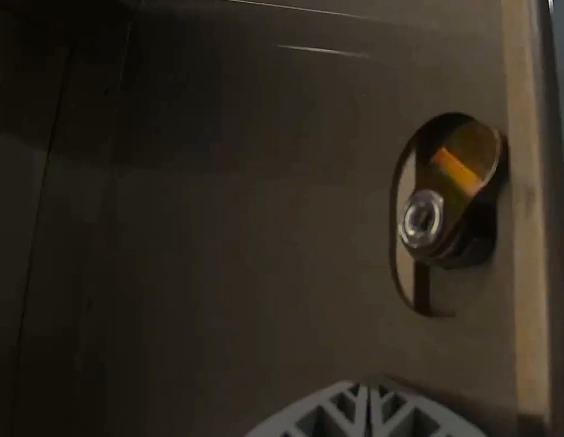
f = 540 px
When you look at this picture and think about how far things are from the camera, which would you say is nearer, the spot at pixel x=97, y=342 or the spot at pixel x=50, y=216?
Answer:
the spot at pixel x=97, y=342
the spot at pixel x=100, y=220 vs the spot at pixel x=405, y=431, which is further away
Answer:
the spot at pixel x=100, y=220
i need the depth for the spot at pixel x=504, y=190
Say it as you would aloud.
Answer:
five inches
What is the distance between the camera and the spot at pixel x=468, y=378? Say it as you would aloud.
Answer:
five inches
dist the spot at pixel x=504, y=190 to the spot at pixel x=50, y=216? Say it as you would aloud.
Answer:
seventeen inches
How far are the spot at pixel x=97, y=342 and the spot at pixel x=100, y=220 from each other? Say it as you would aloud.
Answer:
four inches
